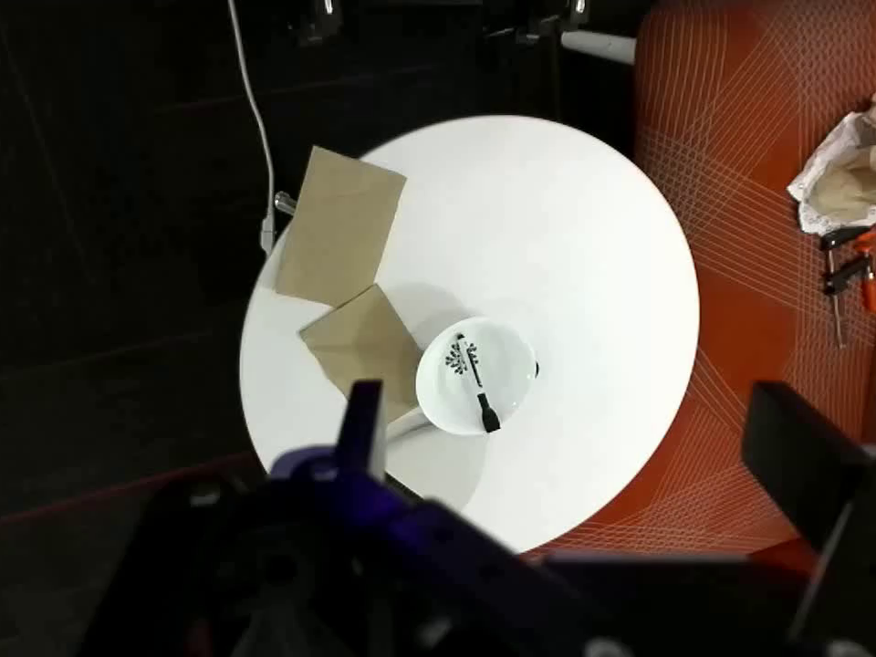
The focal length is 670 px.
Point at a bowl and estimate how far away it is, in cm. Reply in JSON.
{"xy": [441, 394], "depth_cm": 78.6}
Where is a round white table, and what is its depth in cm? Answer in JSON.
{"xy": [577, 228], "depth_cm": 82.1}
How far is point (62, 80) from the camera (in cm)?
119.4
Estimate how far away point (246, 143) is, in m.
1.313
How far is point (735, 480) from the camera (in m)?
1.519
